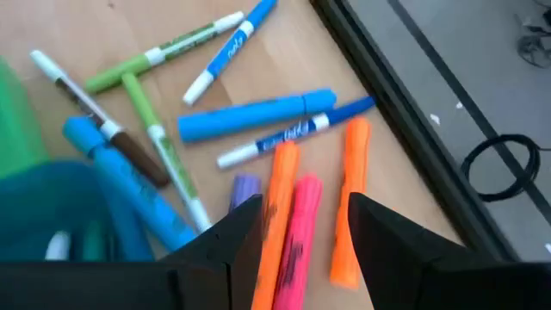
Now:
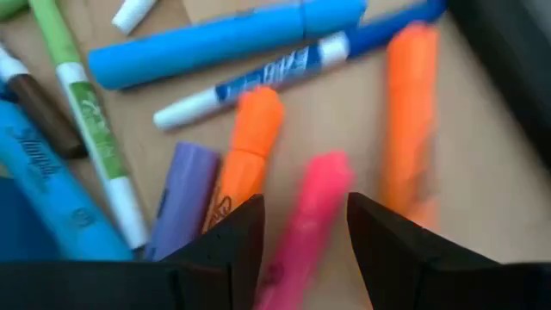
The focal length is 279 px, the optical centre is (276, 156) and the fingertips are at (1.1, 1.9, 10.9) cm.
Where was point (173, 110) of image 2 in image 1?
[230, 156]
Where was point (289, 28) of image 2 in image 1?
[297, 110]
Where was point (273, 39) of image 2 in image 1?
[288, 115]
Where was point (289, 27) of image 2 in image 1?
[297, 109]
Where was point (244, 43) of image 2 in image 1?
[272, 117]
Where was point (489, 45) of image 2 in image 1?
[400, 123]
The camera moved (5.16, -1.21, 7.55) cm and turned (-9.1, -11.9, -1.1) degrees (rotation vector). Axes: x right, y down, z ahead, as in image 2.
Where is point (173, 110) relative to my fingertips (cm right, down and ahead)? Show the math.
In image 1: (230, 156)
Lens distortion: small
With the camera's turn undone = (230, 156) rotated by (9.1, 11.9, 1.1) degrees = (289, 111)
Parallax in x = 289 - 173 = 116 px
Pixels from centre = 289 - 276 = 13 px
Depth = (focal length * move right - pixels from centre * move ahead) / parallax = (279 * 5.16 - 13 * 7.55) / 116 = (1439.64 - 98.15) / 116 = 1341.49 / 116 = 11.6 cm
Right of the camera = (x - centre x) * depth / focal length = (173 - 276) * 11.6 / 279 = -4.3 cm
Down from the camera = (y - centre y) * depth / focal length = (110 - 156) * 11.6 / 279 = -1.9 cm
Offset = (right, down, depth) - fingertips = (-4.3, -1.9, 11.6) - (1.1, 1.9, 10.9) = (-5.4, -3.8, 0.7) cm
Would closing now pinch that exact spot? no
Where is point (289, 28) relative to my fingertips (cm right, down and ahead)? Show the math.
In image 1: (297, 110)
Lens distortion: small
With the camera's turn undone = (297, 110) rotated by (9.1, 11.9, 1.1) degrees = (361, 61)
Parallax in x = 361 - 289 = 72 px
Pixels from centre = 361 - 276 = 85 px
Depth = (focal length * move right - pixels from centre * move ahead) / parallax = (279 * 5.16 - 85 * 7.55) / 72 = (1439.64 - 641.75) / 72 = 797.89 / 72 = 11.1 cm
Right of the camera = (x - centre x) * depth / focal length = (289 - 276) * 11.1 / 279 = 0.5 cm
Down from the camera = (y - centre y) * depth / focal length = (28 - 156) * 11.1 / 279 = -5.1 cm
Offset = (right, down, depth) - fingertips = (0.5, -5.1, 11.1) - (1.1, 1.9, 10.9) = (-0.6, -7.0, 0.2) cm
Would closing now pinch that exact spot? no
